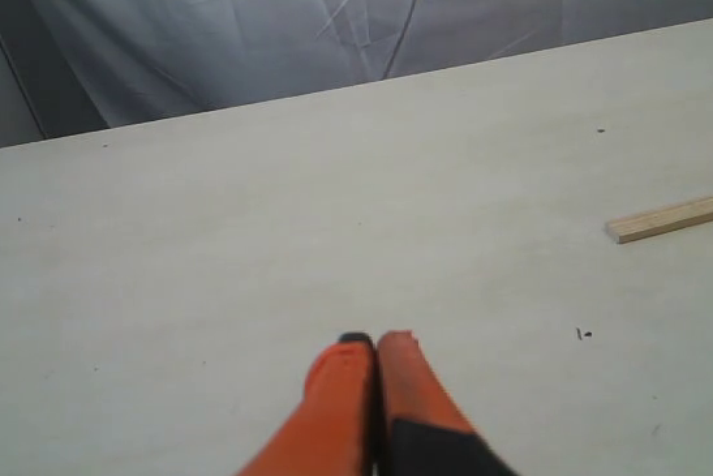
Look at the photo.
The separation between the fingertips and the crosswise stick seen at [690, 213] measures 0.366 metres.
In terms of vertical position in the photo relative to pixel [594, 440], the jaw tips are further up.
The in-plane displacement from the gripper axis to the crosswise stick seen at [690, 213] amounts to 0.206 metres right and 0.080 metres down.
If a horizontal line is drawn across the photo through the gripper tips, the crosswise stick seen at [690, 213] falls above it.
